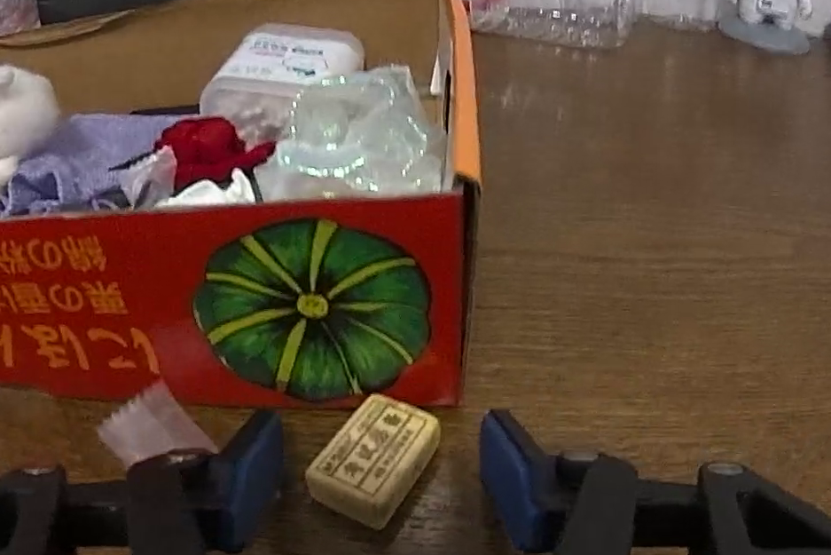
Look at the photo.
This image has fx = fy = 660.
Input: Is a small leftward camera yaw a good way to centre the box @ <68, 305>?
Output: Yes
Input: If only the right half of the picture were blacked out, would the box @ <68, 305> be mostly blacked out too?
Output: No
